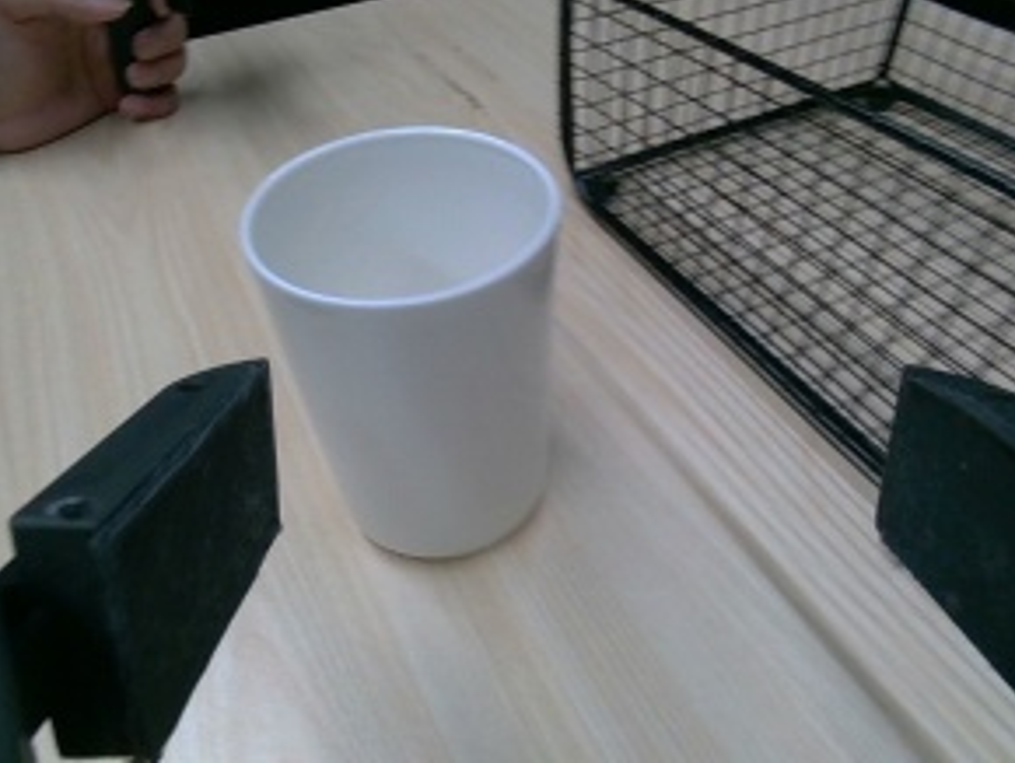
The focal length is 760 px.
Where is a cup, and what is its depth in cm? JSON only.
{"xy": [407, 344], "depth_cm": 15.6}
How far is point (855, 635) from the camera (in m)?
0.20
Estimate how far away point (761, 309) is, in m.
0.30
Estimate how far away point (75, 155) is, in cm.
40.9
